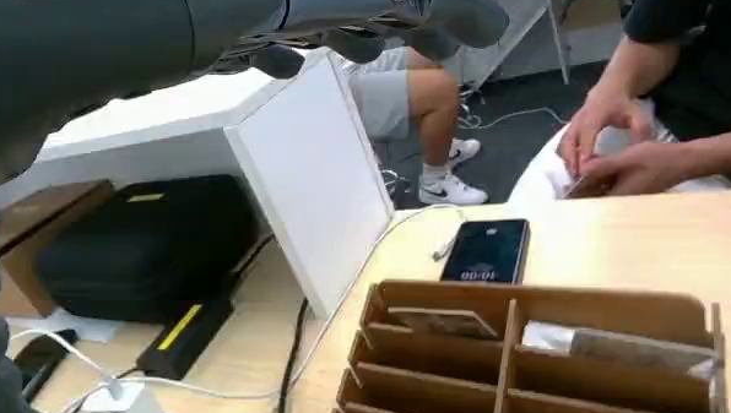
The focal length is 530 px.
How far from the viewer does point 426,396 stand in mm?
316

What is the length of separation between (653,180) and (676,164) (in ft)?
0.097

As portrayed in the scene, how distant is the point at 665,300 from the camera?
0.265m

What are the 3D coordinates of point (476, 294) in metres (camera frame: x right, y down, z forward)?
(0.066, 0.052, 0.315)

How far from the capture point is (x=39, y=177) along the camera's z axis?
839 millimetres

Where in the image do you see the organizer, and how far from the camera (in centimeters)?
[523, 379], 29.7 centimeters

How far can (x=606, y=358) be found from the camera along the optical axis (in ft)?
0.882

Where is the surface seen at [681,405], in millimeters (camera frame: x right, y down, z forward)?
(155, 97, 260)

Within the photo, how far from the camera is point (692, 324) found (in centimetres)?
26.5

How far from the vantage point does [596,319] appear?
0.943ft

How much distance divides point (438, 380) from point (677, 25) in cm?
62.1

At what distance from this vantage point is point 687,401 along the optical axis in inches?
10.11

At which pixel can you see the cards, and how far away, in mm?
(443, 321), 306 mm

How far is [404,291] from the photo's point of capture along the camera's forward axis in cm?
34.3
